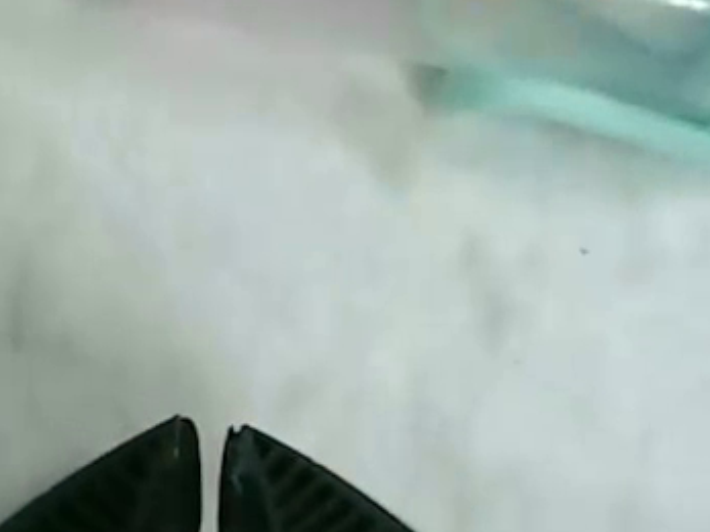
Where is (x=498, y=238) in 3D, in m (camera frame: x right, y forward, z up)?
(0.028, 0.182, 0.005)

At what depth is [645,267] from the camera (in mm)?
189

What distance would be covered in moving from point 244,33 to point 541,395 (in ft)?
0.293

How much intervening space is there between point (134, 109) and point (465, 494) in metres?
0.095

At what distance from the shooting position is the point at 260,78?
173 mm

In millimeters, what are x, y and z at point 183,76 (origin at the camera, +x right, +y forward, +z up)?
(-32, 170, 35)

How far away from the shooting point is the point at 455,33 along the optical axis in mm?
176

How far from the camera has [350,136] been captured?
17.6 cm

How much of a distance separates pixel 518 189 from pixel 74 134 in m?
0.085

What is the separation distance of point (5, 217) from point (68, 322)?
2.2 centimetres

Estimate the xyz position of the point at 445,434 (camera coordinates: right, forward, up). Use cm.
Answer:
(1.7, 17.6, -3.2)

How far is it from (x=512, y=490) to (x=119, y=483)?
0.288ft

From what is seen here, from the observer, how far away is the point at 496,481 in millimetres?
178

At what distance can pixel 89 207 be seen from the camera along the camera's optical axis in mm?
163

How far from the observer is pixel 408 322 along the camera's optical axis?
6.93 inches

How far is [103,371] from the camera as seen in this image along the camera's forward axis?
0.161 meters

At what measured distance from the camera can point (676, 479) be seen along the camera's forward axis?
186mm

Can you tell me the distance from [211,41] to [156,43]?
0.010 metres
